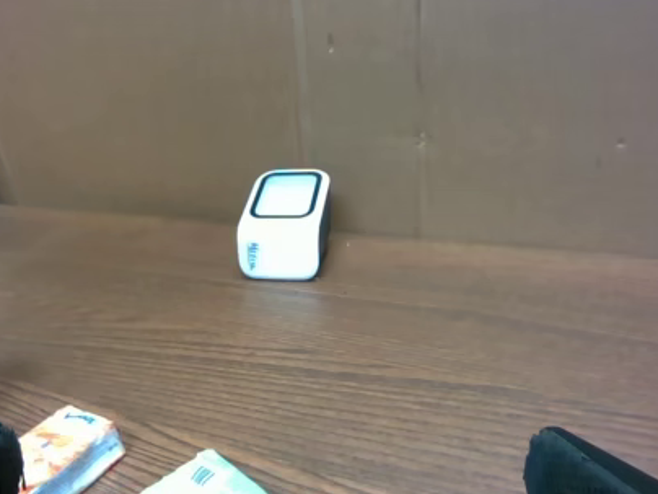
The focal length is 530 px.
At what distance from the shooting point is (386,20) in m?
0.568

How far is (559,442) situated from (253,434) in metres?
0.301

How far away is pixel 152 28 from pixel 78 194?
335 mm

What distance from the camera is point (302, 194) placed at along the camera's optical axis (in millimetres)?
586

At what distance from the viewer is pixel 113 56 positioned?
0.725 m

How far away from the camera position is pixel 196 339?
47.1 cm

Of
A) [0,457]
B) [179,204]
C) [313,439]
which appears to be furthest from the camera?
[179,204]

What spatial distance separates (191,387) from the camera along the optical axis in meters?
0.409

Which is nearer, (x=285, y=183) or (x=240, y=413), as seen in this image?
(x=240, y=413)

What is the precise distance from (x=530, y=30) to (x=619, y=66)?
86mm

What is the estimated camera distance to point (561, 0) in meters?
0.506

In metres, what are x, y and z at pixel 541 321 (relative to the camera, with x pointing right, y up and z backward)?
(0.180, -0.064, -0.468)

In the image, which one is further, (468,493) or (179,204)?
(179,204)

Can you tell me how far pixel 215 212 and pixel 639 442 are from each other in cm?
57.9

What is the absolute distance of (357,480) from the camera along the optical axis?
31.9cm

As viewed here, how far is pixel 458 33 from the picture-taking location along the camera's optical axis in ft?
1.799

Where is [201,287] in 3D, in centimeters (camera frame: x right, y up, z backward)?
(-14.0, -4.4, -56.4)

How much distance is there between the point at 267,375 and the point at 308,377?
33 millimetres

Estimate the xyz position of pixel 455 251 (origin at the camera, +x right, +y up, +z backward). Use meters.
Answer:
(0.139, -0.006, -0.607)

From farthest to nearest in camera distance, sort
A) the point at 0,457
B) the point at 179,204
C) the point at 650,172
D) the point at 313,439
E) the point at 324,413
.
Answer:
the point at 179,204
the point at 650,172
the point at 324,413
the point at 313,439
the point at 0,457

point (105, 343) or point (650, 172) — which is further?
point (650, 172)

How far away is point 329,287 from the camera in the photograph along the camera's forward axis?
1.794 feet

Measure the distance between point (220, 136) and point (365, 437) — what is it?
1.580 feet
